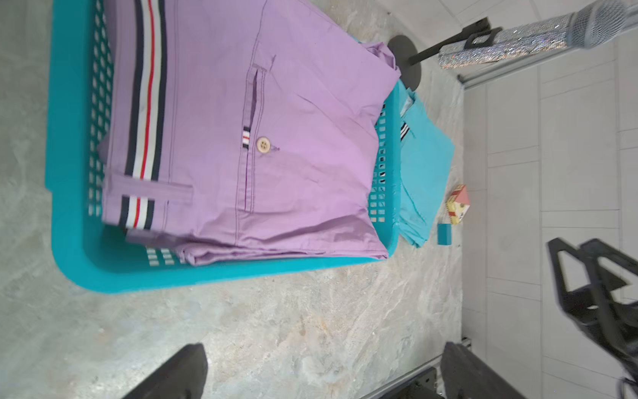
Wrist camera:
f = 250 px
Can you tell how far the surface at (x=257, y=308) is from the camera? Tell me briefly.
The range from the camera to the surface at (x=257, y=308) is 34.1cm.

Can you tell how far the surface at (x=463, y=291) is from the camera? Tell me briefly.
The range from the camera to the surface at (x=463, y=291) is 75.2cm.

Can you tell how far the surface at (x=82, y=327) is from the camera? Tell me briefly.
The range from the camera to the surface at (x=82, y=327) is 24.2cm.

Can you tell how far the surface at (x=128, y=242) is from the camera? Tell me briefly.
The range from the camera to the surface at (x=128, y=242) is 20.7cm.

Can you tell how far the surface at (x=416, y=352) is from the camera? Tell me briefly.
The range from the camera to the surface at (x=416, y=352) is 56.0cm.

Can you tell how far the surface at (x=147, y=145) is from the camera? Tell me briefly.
The range from the camera to the surface at (x=147, y=145) is 18.9cm.

